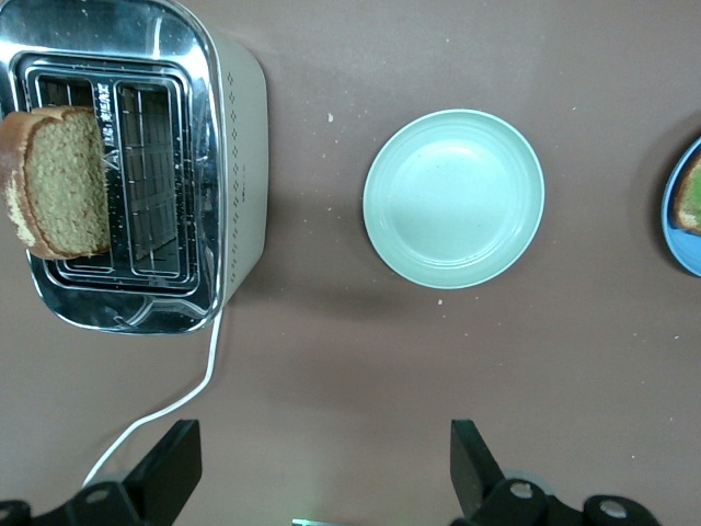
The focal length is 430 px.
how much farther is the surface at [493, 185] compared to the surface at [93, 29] 20.6 cm
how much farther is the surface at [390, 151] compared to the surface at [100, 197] 12.9 cm
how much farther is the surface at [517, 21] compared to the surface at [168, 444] 30.2 cm
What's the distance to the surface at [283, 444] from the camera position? 60.2 cm
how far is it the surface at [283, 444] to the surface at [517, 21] 59.6 cm
